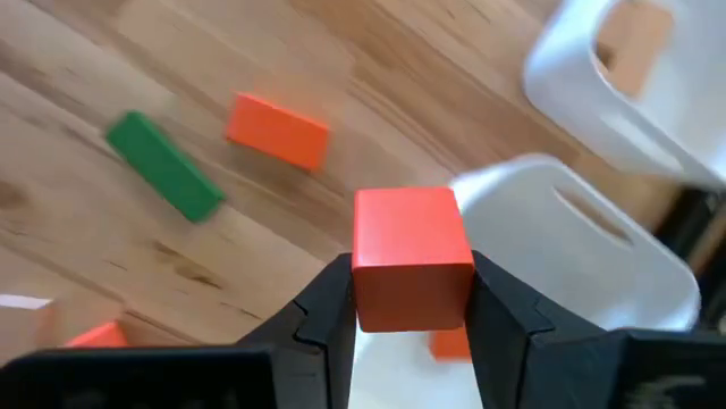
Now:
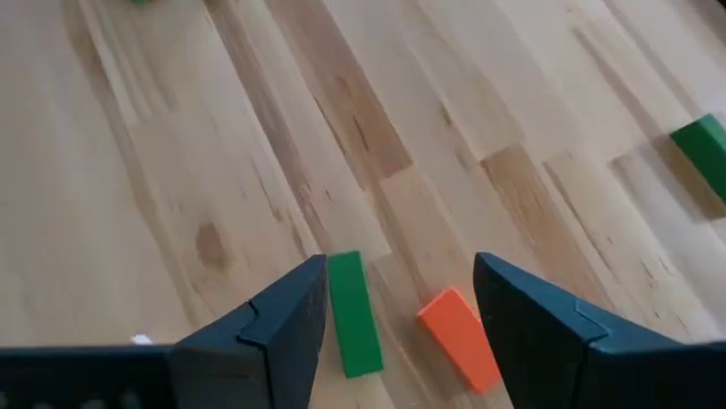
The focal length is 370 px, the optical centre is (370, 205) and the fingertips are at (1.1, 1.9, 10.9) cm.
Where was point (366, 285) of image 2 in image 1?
[164, 142]
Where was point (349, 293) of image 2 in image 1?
[150, 154]
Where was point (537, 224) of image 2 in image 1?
out of view
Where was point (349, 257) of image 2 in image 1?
[130, 121]
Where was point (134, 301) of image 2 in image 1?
out of view
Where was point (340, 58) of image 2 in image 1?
out of view
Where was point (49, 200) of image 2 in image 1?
out of view
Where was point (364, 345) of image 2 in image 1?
[191, 190]
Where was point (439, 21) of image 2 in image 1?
out of view
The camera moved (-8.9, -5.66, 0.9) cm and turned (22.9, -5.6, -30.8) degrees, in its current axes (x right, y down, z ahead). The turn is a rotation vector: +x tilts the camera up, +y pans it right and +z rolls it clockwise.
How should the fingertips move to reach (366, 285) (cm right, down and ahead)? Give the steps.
Match in image 1: (164, 142)
Lens distortion: small
With the camera's turn undone = (164, 142) rotated by (-22.9, 5.6, 30.8) degrees = (233, 203)
Shift in x = 233 − 366 = -133 px
Pixels from centre = 233 − 370 = -137 px
Depth = (focal length × move right − pixels from centre × move ahead) ÷ shift = (370 × (-8.9) − (-137) × 0.9) ÷ (-133) = (-3293 − (-123.3)) ÷ (-133) = -3169.7 ÷ (-133) = 23.8 cm
Right of the camera = (x − centre x) × depth ÷ focal length = (366 − 370) × 23.8 ÷ 370 = -0.3 cm
Down from the camera = (y − centre y) × depth ÷ focal length = (285 − 205) × 23.8 ÷ 370 = 5.1 cm
From the fingertips = (right, down, depth) − fingertips = (-0.3, 5.1, 23.8) − (1.1, 1.9, 10.9) = (-1.4, 3.2, 12.9) cm
Is that point where the fingertips would close? no
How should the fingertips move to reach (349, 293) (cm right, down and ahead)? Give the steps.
Match in image 1: (150, 154)
Lens distortion: small
With the camera's turn undone = (150, 154) rotated by (-22.9, 5.6, 30.8) degrees = (216, 206)
Shift in x = 216 − 349 = -133 px
Pixels from centre = 216 − 370 = -154 px
Depth = (focal length × move right − pixels from centre × move ahead) ÷ shift = (370 × (-8.9) − (-154) × 0.9) ÷ (-133) = (-3293 − (-138.6)) ÷ (-133) = -3154.4 ÷ (-133) = 23.7 cm
Right of the camera = (x − centre x) × depth ÷ focal length = (349 − 370) × 23.7 ÷ 370 = -1.3 cm
Down from the camera = (y − centre y) × depth ÷ focal length = (293 − 205) × 23.7 ÷ 370 = 5.6 cm
From the fingertips = (right, down, depth) − fingertips = (-1.3, 5.6, 23.7) − (1.1, 1.9, 10.9) = (-2.4, 3.7, 12.8) cm
Is that point where the fingertips would close? no
